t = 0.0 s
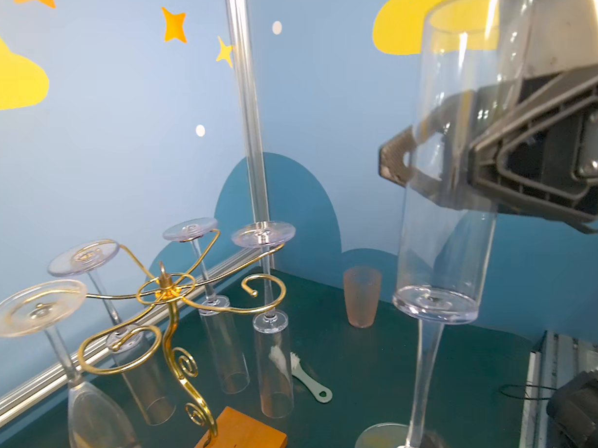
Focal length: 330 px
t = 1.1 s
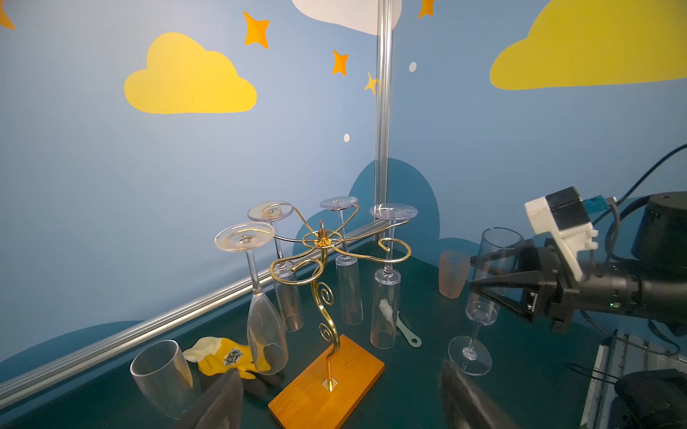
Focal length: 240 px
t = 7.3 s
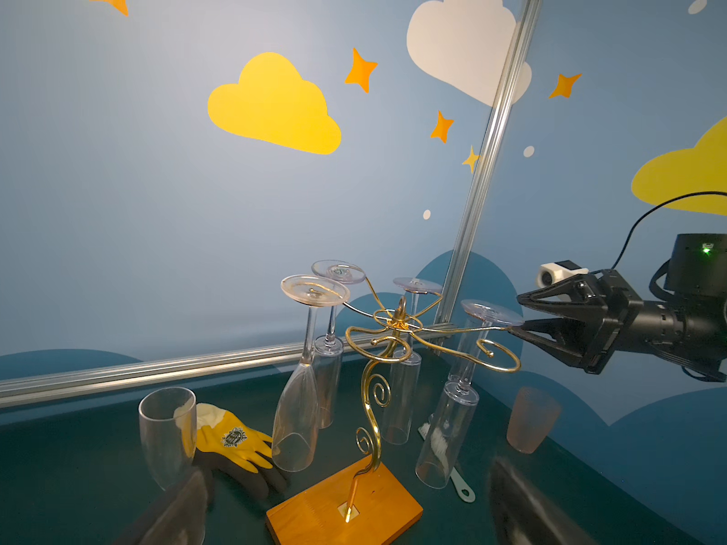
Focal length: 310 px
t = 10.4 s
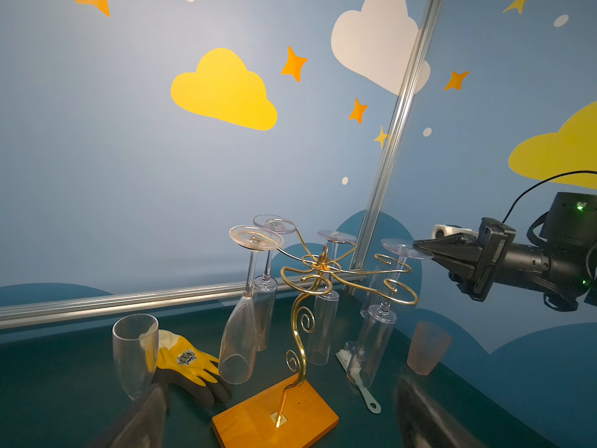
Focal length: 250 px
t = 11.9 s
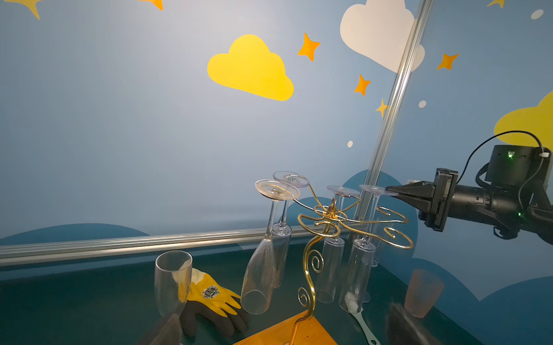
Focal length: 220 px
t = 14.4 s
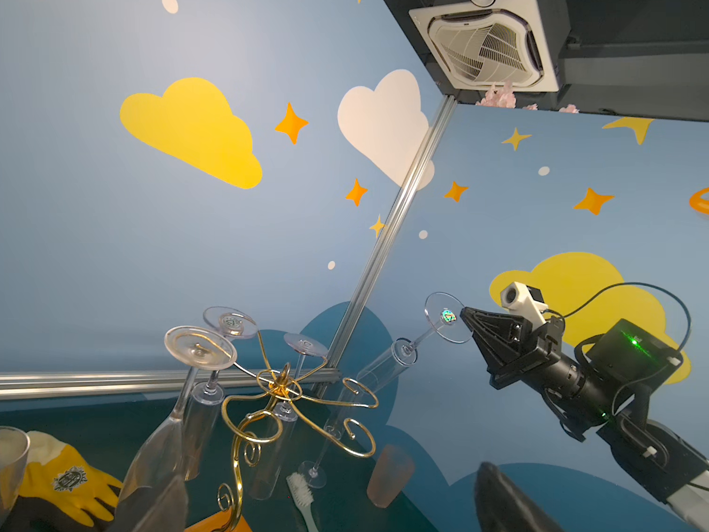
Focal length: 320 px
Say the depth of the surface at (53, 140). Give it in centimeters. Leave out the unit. 42.4
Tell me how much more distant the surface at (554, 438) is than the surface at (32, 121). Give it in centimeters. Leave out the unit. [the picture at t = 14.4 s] 26.7
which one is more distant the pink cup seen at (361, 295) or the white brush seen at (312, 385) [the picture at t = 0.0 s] pink cup
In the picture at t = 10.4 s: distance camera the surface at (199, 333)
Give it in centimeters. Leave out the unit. 60.2
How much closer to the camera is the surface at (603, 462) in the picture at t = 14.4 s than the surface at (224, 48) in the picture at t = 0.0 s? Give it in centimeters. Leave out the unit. 20.7
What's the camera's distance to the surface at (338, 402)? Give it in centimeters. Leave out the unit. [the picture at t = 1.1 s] 44.6
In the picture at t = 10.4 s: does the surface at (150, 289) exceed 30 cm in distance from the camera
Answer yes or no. Yes.
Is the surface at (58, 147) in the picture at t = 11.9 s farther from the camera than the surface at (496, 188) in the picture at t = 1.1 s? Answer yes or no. No.
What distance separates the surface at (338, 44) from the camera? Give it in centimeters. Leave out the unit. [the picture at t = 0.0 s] 75.7
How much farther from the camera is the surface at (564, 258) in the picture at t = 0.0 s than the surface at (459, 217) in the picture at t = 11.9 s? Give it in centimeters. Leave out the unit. 28.4
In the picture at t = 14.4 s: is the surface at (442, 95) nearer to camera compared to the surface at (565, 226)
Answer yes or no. No.
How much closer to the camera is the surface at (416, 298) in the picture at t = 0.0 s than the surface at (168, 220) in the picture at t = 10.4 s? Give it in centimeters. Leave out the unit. 40.7
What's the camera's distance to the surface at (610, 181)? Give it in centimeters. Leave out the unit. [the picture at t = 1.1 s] 51.9
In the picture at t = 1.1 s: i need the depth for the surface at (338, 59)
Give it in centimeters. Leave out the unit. 70.2
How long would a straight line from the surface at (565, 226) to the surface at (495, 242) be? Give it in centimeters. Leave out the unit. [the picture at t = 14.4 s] 14.2
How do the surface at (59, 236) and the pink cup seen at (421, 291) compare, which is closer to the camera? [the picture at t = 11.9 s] surface at (59, 236)
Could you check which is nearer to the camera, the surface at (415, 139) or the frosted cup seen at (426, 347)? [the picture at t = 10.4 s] frosted cup seen at (426, 347)
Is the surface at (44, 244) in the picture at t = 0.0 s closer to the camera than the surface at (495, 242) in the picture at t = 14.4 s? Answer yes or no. Yes.
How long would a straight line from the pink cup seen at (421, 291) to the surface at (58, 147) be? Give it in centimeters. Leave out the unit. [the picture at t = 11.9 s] 96.5
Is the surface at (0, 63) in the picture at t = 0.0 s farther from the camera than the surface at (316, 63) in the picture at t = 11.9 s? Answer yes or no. No.
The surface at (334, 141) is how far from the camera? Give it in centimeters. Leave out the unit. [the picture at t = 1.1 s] 77.9
